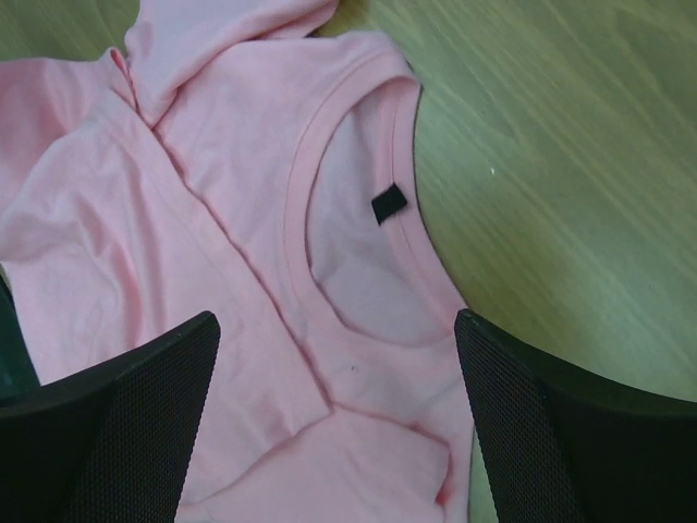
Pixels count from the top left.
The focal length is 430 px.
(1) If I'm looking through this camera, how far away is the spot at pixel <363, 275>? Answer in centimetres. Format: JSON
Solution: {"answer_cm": 25.9}
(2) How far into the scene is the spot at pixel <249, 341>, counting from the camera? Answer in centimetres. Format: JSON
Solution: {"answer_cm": 28.6}
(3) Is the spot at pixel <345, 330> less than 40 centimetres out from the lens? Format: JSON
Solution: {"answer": true}
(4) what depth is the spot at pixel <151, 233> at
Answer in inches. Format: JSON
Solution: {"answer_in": 12.2}
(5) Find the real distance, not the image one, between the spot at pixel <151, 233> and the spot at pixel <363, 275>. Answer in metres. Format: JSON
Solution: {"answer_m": 0.162}
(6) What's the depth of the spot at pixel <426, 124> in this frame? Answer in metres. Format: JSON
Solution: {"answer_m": 0.243}
